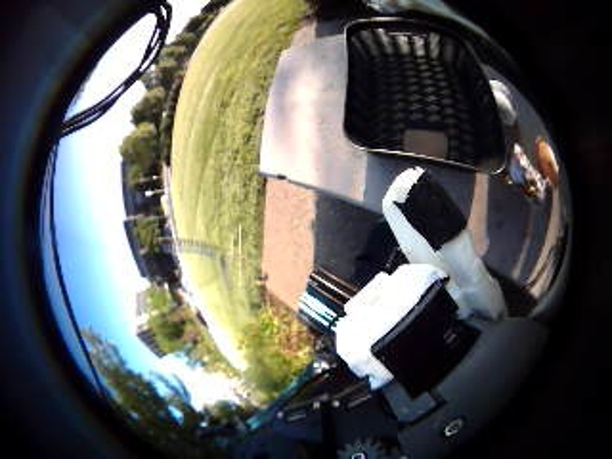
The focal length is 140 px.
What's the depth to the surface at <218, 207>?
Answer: It's roughly 225.9 centimeters from the lens.
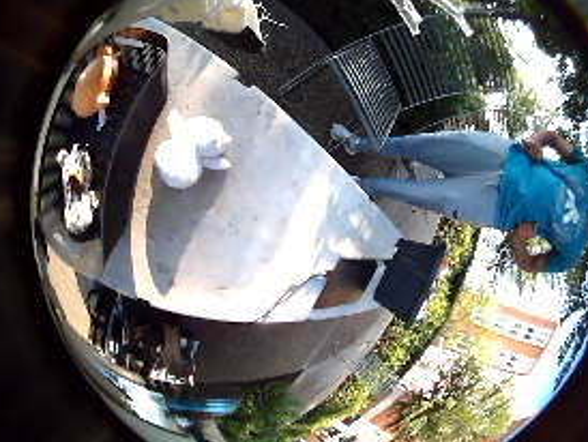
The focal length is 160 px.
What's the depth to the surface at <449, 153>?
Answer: It's roughly 45.2 centimeters from the lens.
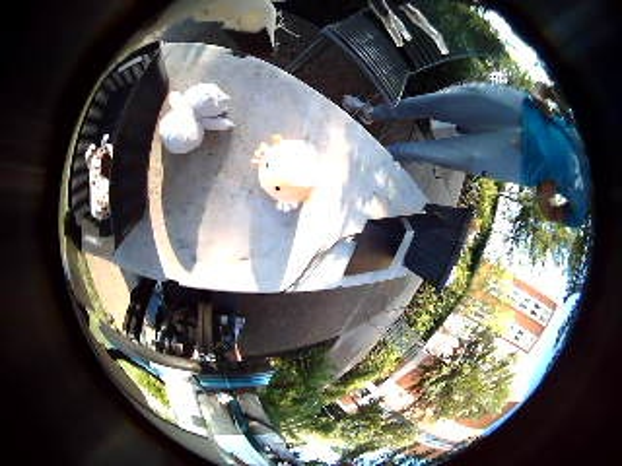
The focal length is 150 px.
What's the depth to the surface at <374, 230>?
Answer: It's roughly 55.6 centimeters from the lens.
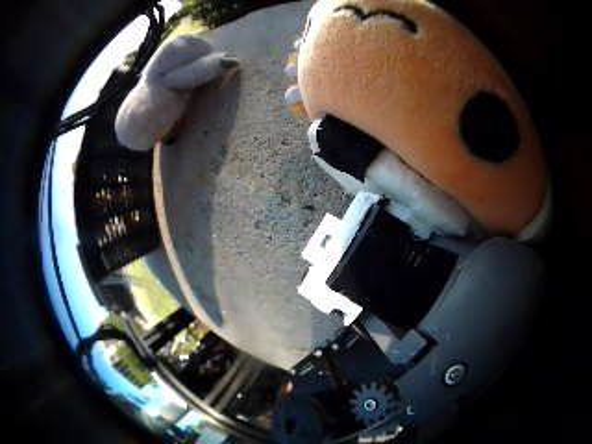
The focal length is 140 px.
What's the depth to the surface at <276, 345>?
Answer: It's roughly 14.3 centimeters from the lens.
